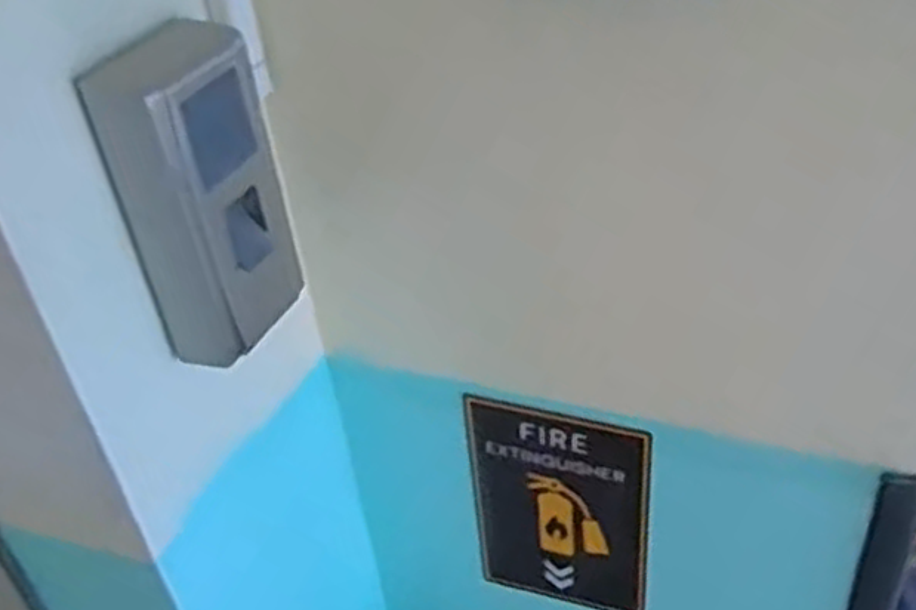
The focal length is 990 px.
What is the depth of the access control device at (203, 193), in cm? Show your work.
Opposite edges: (145, 32), (258, 344)
True size: about 16.1 cm
Size in the image = sqrt((258 - 145)^2 + (344 - 32)^2) = 332 px
Depth = focal length * true size / size in the image = 990 * 16.1 / 332 = 48.0 cm
